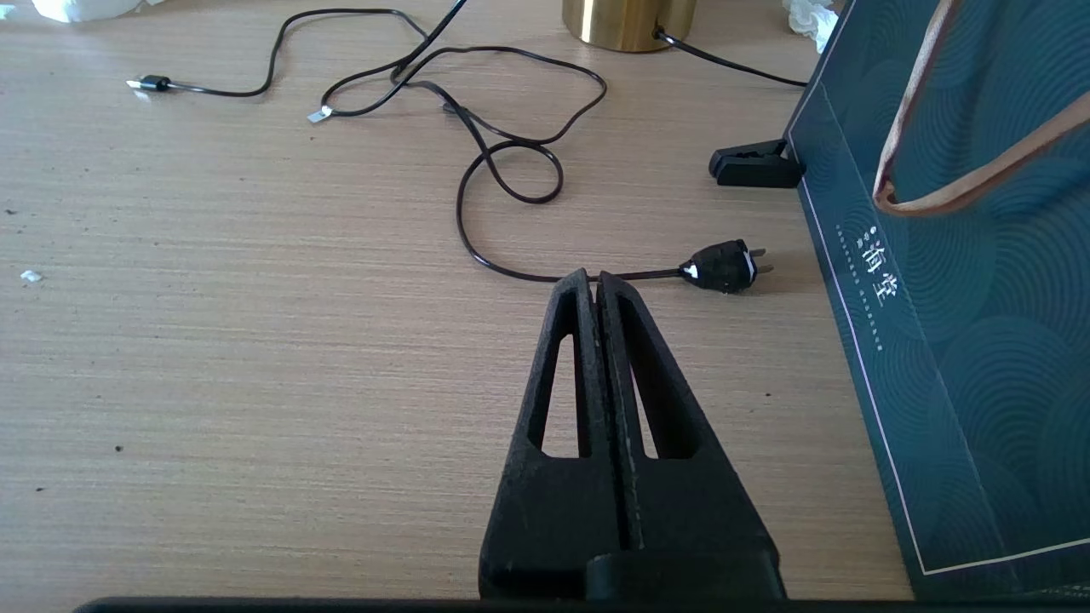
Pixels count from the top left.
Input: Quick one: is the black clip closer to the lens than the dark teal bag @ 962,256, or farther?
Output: Farther
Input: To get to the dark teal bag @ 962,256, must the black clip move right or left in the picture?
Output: Right
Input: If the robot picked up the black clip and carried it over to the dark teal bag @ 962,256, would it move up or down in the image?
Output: Down
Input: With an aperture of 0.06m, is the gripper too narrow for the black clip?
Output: No
